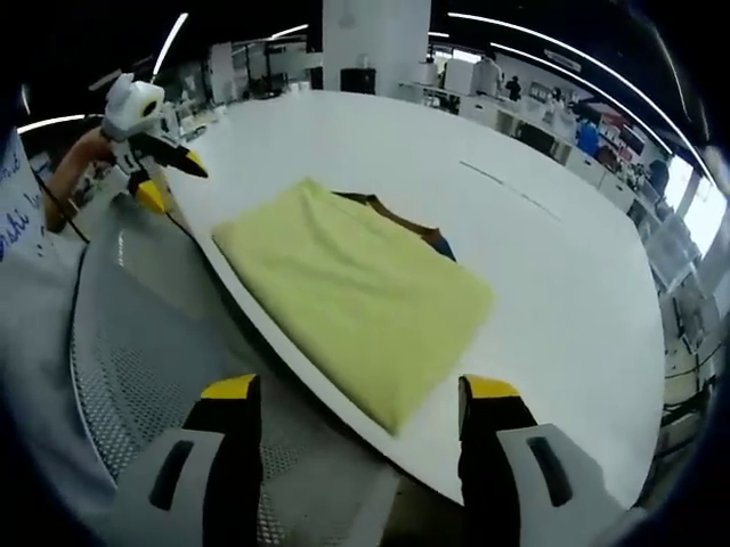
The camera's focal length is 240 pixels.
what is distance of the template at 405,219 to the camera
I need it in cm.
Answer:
About 35.3 centimeters.
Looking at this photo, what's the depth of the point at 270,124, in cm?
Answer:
About 73.1 centimeters.
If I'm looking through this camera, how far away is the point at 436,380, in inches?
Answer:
About 8.1 inches.
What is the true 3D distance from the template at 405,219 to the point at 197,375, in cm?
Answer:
About 34.4 centimeters.
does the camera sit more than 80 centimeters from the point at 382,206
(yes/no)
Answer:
No.
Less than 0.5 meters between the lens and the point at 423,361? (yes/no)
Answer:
Yes.
